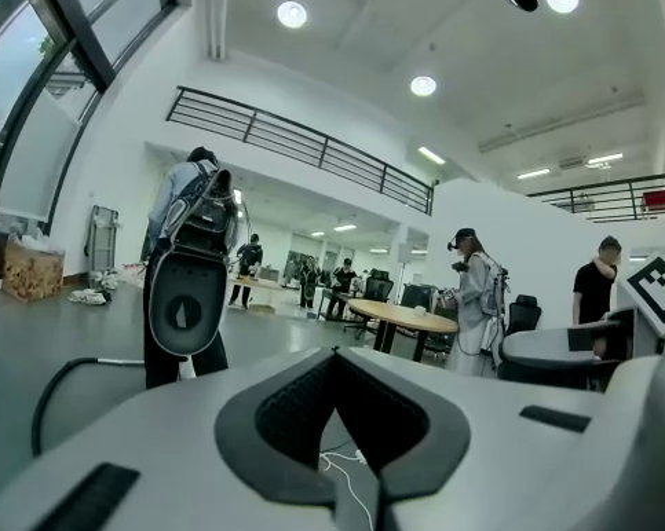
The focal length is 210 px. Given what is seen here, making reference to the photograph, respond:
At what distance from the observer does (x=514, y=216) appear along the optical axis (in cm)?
311.4

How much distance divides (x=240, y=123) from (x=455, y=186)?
4.727 metres

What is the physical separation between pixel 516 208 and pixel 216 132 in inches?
218.68

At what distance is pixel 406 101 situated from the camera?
4.002 meters

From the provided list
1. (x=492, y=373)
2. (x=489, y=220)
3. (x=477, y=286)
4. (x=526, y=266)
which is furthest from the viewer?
(x=489, y=220)

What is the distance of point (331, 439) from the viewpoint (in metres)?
1.057

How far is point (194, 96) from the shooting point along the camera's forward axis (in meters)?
2.588

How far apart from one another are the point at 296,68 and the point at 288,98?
72.9 centimetres

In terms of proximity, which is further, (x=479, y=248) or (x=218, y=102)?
(x=218, y=102)

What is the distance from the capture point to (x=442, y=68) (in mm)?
3081

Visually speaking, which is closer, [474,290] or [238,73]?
[474,290]

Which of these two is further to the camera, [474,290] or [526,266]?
[526,266]

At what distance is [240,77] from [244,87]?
265mm

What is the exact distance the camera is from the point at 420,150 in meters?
4.912

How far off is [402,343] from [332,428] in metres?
2.561

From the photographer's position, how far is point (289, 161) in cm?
342.2

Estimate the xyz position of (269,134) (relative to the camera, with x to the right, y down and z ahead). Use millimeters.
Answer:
(-1146, -2346, 3253)

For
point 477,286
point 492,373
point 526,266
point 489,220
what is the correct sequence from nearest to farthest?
point 477,286 → point 492,373 → point 526,266 → point 489,220

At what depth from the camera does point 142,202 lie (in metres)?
2.991

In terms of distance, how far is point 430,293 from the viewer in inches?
153.88

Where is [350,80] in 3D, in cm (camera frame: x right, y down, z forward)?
(38.5, -397.2, 352.5)

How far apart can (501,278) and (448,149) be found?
5.009 metres

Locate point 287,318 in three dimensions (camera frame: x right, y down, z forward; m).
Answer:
(-0.768, 0.906, 3.486)
